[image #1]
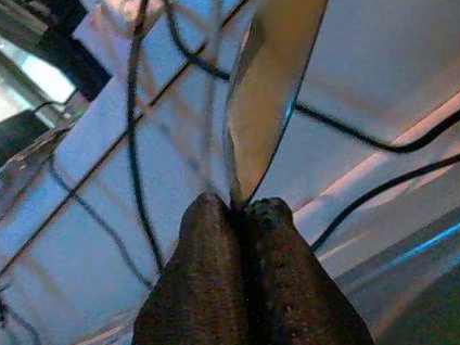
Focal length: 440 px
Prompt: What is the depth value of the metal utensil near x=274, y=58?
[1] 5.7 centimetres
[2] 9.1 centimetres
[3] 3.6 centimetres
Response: [2] 9.1 centimetres

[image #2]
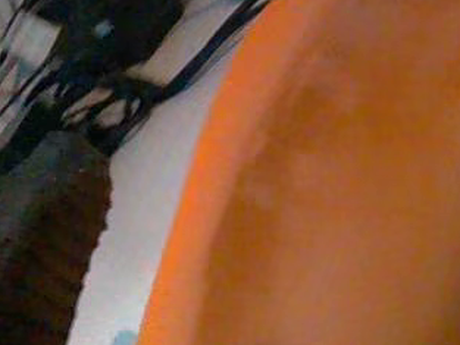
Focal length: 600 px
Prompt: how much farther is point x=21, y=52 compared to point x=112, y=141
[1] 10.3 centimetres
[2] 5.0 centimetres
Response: [1] 10.3 centimetres

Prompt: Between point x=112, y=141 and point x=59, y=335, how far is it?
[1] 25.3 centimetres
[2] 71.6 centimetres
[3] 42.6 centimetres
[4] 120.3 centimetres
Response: [3] 42.6 centimetres

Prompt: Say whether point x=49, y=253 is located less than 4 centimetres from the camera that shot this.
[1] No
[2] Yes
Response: [1] No

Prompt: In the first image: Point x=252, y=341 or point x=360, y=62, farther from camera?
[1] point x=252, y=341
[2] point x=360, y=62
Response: [2] point x=360, y=62

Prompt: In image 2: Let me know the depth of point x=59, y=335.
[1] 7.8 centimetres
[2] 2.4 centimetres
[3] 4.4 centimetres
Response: [1] 7.8 centimetres

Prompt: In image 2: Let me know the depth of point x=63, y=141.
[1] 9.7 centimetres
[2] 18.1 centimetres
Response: [1] 9.7 centimetres

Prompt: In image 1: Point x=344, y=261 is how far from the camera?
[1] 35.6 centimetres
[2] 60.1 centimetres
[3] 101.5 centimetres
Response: [1] 35.6 centimetres

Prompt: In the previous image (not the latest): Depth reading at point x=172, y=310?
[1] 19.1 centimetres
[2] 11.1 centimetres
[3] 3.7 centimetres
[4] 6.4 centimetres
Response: [4] 6.4 centimetres

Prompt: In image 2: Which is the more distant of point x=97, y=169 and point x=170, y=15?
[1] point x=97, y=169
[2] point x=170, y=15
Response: [2] point x=170, y=15

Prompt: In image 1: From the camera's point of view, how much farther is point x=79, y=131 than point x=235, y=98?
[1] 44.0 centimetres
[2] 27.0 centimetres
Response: [2] 27.0 centimetres

